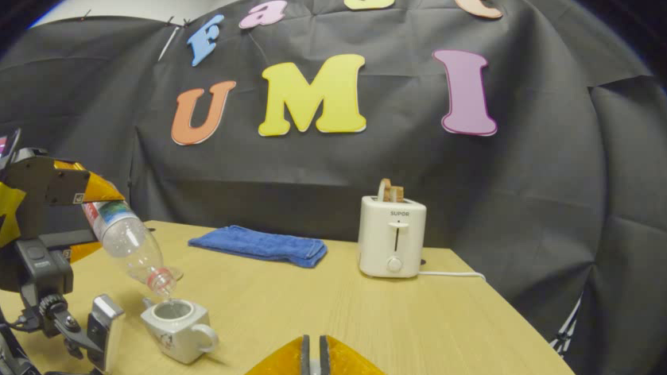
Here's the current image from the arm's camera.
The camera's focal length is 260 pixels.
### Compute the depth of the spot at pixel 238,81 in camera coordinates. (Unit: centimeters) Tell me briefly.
Looks like 85 cm.

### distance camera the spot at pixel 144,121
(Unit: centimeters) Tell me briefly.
93 cm.

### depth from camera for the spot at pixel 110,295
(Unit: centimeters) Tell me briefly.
Approximately 27 cm.

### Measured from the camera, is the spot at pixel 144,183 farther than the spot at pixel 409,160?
yes

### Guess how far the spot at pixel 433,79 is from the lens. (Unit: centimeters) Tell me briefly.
The depth is 61 cm.

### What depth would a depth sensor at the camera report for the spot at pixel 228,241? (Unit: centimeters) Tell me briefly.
61 cm, roughly.

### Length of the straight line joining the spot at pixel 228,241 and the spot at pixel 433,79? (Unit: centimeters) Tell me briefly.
Roughly 76 cm.

